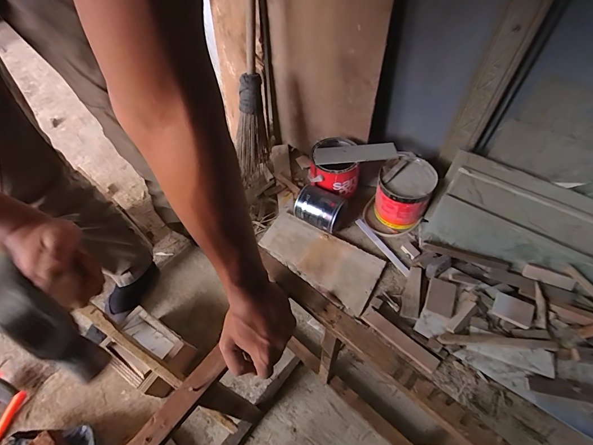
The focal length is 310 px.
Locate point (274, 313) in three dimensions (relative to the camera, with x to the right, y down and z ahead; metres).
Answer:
(-0.028, 0.114, 0.394)

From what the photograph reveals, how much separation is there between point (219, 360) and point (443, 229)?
0.725m

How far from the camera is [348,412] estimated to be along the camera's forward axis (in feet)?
2.253

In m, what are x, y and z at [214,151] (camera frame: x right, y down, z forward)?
(-0.060, -0.052, 0.229)

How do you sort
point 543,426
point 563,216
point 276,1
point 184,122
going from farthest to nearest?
point 276,1 > point 563,216 > point 543,426 > point 184,122

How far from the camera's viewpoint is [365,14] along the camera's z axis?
29.46 inches

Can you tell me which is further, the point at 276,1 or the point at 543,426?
the point at 276,1

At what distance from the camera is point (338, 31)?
2.643ft

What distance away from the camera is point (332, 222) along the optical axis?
2.895 ft

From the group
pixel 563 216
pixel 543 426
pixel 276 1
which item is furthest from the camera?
pixel 276 1

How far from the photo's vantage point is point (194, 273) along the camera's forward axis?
89.4 cm

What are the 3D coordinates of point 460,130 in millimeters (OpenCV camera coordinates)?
(417, -234, 802)

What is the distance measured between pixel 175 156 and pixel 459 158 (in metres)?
0.800

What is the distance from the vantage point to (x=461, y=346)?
728 mm

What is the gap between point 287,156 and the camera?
1150 mm

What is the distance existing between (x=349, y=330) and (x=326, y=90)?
73.8cm

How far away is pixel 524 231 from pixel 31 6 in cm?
101.6

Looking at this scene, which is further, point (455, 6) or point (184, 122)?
point (455, 6)

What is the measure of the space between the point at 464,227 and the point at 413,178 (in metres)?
0.192

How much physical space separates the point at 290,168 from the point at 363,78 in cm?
39.3

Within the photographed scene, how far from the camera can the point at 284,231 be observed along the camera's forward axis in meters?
0.935

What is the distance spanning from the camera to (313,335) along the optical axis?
78.5cm

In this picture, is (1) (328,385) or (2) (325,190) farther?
(2) (325,190)
